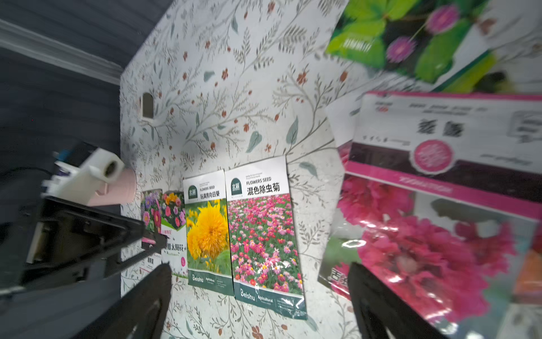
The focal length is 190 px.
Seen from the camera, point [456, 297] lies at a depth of 13.8 cm.
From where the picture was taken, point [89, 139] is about 59.1 cm away.
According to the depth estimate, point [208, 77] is 34.3 cm from the camera.
